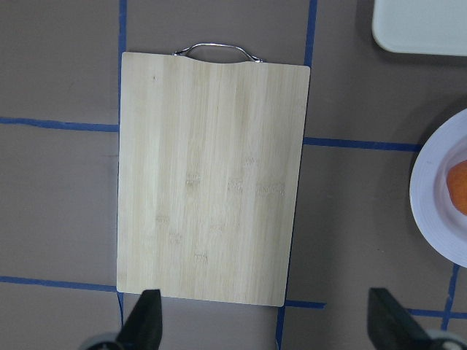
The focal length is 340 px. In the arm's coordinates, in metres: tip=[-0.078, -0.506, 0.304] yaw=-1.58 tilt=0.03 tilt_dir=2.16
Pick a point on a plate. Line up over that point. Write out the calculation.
Plate: pixel (440, 222)
Spot straight below the gripper: (251, 189)
Gap right in the image: about 0.250 m
Gap up in the image: about -0.049 m
Image right, in the arm's axes = (cos(yaw), sin(yaw)) = (cos(-1.58), sin(-1.58)) = (-0.009, -1.000)
Image up, in the arm's axes = (-sin(yaw), cos(yaw)) = (1.000, -0.009)
Move = gap right * image right + gap up * image up = 0.250 * (-0.009, -1.000) + (-0.049) * (1.000, -0.009) = (-0.051, -0.250) m
Goal = tip + move = (-0.078, -0.506) + (-0.051, -0.250) = (-0.129, -0.756) m
Length of the move = sqrt((-0.051)^2 + (-0.250)^2) = 0.255 m
Lined up before moving (within 0.02 m)? 0.255 >= 0.02, so no
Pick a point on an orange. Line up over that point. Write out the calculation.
Orange: pixel (456, 181)
Spot straight below the gripper: (251, 189)
Gap right in the image: about 0.257 m
Gap up in the image: about 0.008 m
Image right, in the arm's axes = (cos(yaw), sin(yaw)) = (cos(-1.58), sin(-1.58)) = (-0.009, -1.000)
Image up, in the arm's axes = (-sin(yaw), cos(yaw)) = (1.000, -0.009)
Move = gap right * image right + gap up * image up = 0.257 * (-0.009, -1.000) + 0.008 * (1.000, -0.009) = (0.006, -0.257) m
Goal = tip + move = (-0.078, -0.506) + (0.006, -0.257) = (-0.072, -0.763) m
Length of the move = sqrt(0.006^2 + (-0.257)^2) = 0.257 m
Lined up before moving (within 0.02 m)? 0.257 >= 0.02, so no
